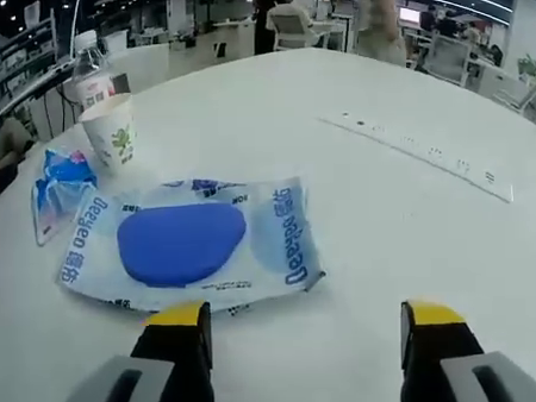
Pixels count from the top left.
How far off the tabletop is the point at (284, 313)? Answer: 0 mm
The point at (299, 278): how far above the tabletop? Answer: 16 mm
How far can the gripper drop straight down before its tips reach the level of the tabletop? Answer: 21 mm
